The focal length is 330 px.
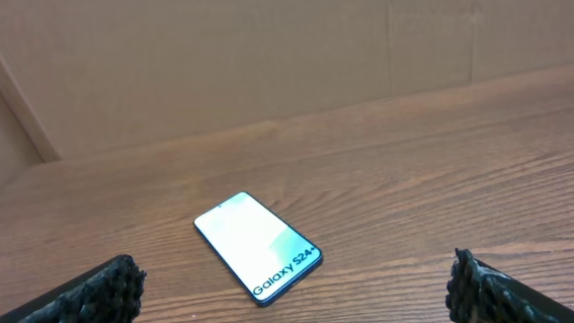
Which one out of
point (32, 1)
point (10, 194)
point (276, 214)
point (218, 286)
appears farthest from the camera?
point (10, 194)

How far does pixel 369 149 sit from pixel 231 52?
295 mm

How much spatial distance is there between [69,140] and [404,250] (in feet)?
2.170

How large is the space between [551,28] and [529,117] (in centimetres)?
23.0

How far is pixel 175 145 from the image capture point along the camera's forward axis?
62.2 cm

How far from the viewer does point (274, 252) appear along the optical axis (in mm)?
323

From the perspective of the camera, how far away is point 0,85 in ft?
2.011

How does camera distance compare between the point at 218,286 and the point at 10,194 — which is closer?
the point at 218,286

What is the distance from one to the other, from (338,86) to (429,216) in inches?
13.17

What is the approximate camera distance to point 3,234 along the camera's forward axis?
0.488m

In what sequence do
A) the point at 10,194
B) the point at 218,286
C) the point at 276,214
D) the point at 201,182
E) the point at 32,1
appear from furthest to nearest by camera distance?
the point at 10,194, the point at 32,1, the point at 201,182, the point at 276,214, the point at 218,286

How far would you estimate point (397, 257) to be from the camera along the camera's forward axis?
0.295m

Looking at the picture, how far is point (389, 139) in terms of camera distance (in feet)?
1.569

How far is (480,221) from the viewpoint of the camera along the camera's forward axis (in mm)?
309

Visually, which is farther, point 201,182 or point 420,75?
point 420,75

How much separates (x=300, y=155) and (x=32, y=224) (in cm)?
40.5

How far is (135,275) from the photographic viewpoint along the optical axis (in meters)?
0.096

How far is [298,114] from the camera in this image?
62.4 cm

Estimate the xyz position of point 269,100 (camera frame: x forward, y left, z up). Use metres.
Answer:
(0.614, 0.032, 0.113)

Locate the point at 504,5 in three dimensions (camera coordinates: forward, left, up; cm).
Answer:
(53.0, -36.6, 26.2)

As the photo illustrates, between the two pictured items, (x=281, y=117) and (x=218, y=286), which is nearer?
(x=218, y=286)

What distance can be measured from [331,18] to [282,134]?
21.0 cm

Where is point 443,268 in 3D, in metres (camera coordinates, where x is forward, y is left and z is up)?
(0.276, -0.134, -0.091)
